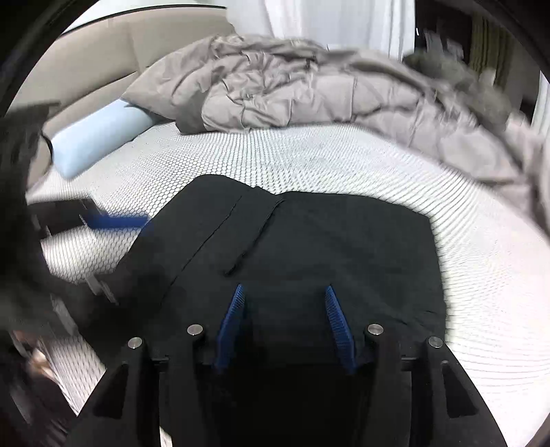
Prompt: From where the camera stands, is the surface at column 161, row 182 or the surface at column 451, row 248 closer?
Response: I'd say the surface at column 451, row 248.

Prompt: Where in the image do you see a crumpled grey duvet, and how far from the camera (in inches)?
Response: column 327, row 89, 18 inches

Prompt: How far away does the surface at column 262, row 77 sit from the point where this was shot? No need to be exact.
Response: Somewhere near 22 inches.

